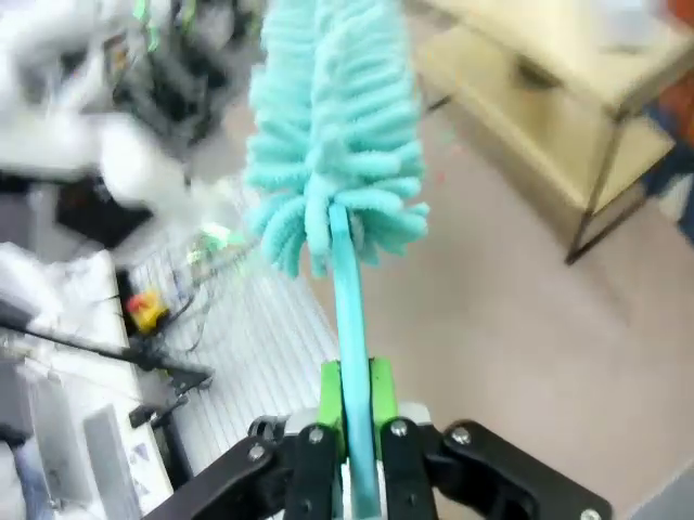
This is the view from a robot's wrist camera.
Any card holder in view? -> no
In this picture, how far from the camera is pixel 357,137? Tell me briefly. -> The camera sees pixel 357,137 at a depth of 5.4in.
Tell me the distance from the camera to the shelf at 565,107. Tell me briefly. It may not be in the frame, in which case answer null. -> From the lens, the shelf at 565,107 is about 17.9in away.
